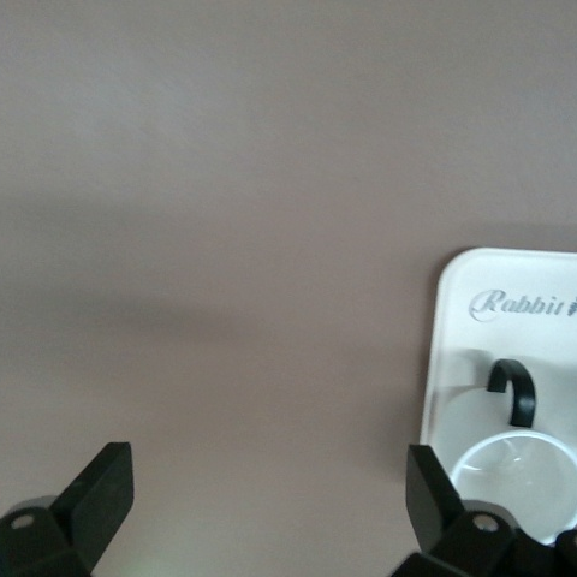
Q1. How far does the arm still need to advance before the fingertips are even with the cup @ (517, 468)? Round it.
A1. About 9 inches.

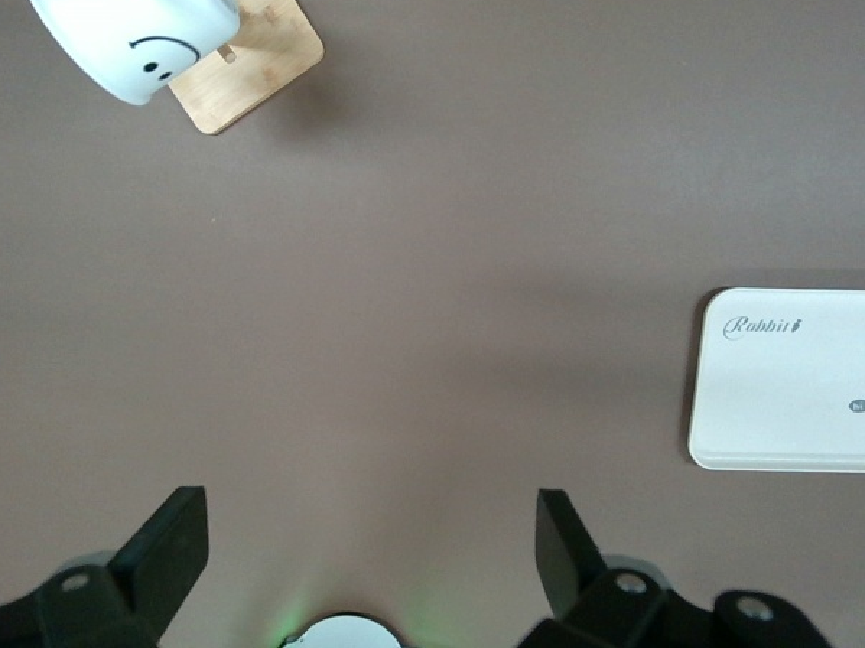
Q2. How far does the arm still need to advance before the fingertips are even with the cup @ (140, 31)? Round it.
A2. About 7 inches.

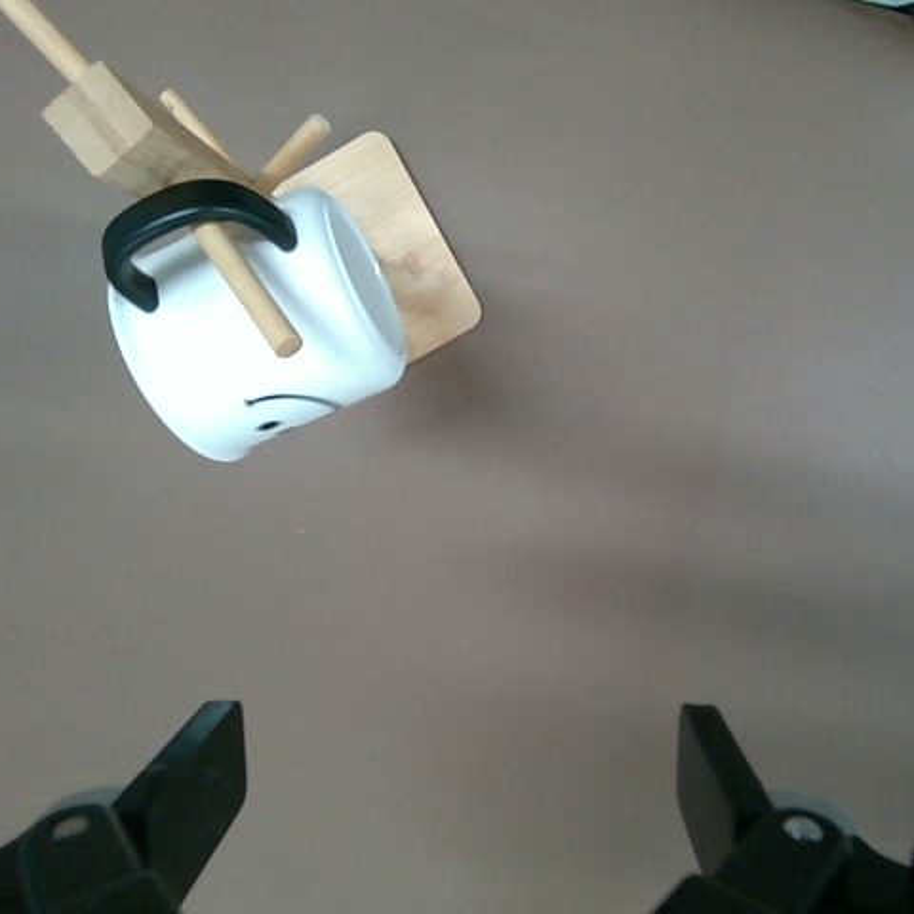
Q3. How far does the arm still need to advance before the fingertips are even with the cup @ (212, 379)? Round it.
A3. About 5 inches.

